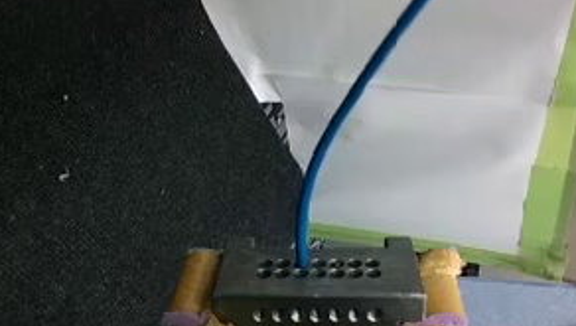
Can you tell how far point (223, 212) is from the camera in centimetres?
58.8

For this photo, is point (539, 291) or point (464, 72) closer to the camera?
point (464, 72)

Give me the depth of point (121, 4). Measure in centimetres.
52.4

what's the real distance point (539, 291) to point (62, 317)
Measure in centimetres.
47.9

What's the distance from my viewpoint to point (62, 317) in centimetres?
44.3

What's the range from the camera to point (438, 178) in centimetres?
60.1

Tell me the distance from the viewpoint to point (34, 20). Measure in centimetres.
46.1

